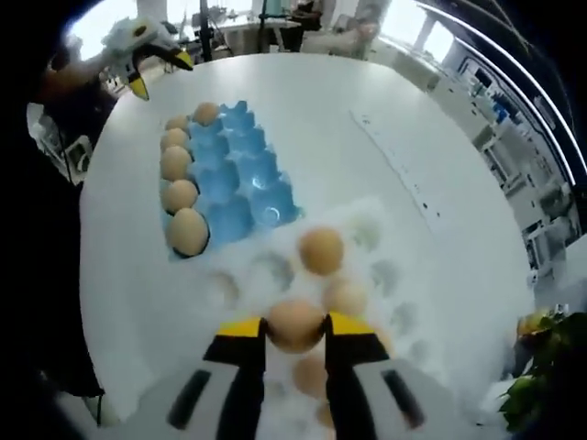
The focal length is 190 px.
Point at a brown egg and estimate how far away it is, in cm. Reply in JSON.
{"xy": [321, 247], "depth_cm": 16.3}
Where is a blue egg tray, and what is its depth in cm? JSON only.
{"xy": [245, 199], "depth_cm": 18.7}
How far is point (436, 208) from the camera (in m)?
0.27
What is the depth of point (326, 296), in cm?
15.8
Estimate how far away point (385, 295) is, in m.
0.17
